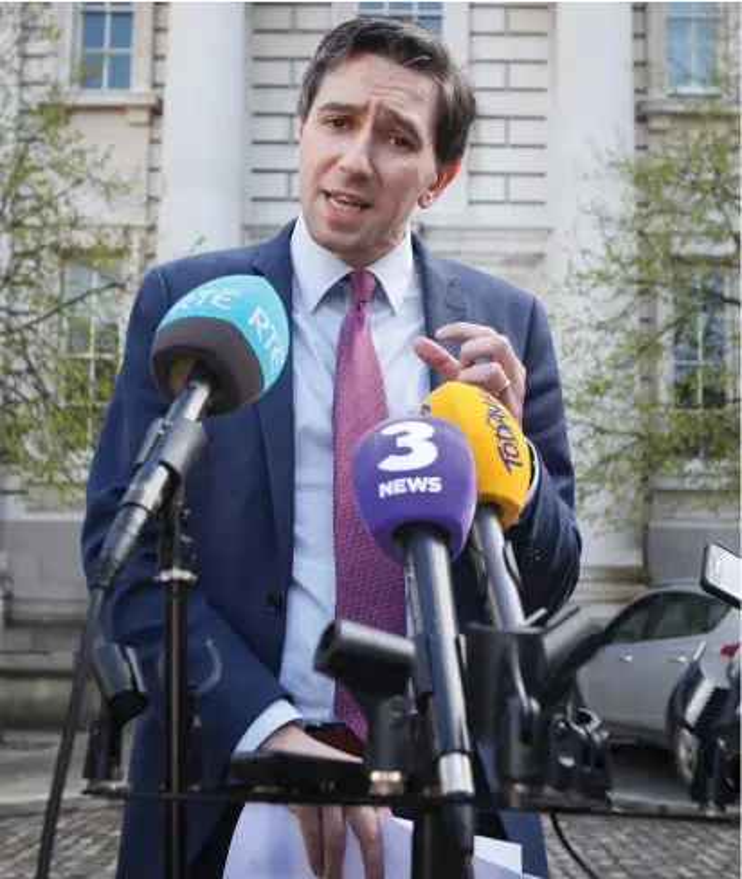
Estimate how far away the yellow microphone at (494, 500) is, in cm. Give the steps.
Edge pixels: (444, 383), (524, 625)
Physical size across the view ≈ 25.7 cm
Size in pixels = √((524 − 444)² + (625 − 383)²) = 255 px
Focal length ≈ 1430 px
Depth = focal length × physical size ÷ size in pixels = 1430 × 25.7 ÷ 255 = 144.1 cm
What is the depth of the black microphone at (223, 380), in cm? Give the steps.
Edge pixels: (288, 338), (91, 582)
Physical size across the view ≈ 29.9 cm
Size in pixels = √((288 − 91)² + (582 − 338)²) = 314 px
Depth = focal length × physical size ÷ size in pixels = 1430 × 29.9 ÷ 314 = 136.2 cm
